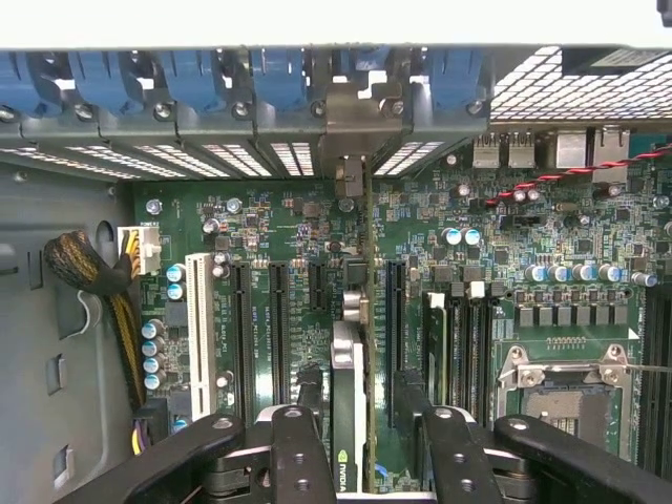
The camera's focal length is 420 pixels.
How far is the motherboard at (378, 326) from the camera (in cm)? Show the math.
Actual size ≈ 27.2 cm
Edge pixels: (143, 343), (644, 307)
Size in pixels = √((644 - 143)² + (343 - 307)²) = 502 px
Depth = focal length · actual size / size in pixels = 420 · 27.2 / 502 = 22.8 cm
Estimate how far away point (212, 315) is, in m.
0.22
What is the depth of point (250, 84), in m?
0.10
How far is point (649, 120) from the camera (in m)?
0.18
